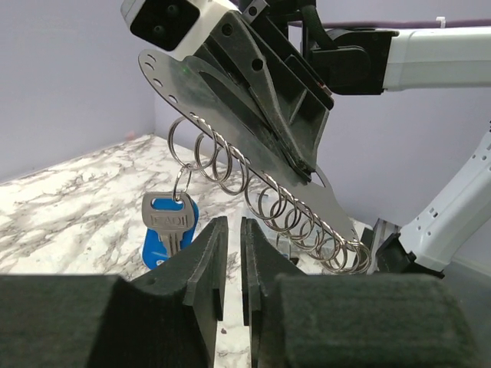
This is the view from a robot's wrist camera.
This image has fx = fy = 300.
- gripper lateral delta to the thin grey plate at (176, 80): left by 0.024m
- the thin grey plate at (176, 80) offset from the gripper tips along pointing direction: 0.039m
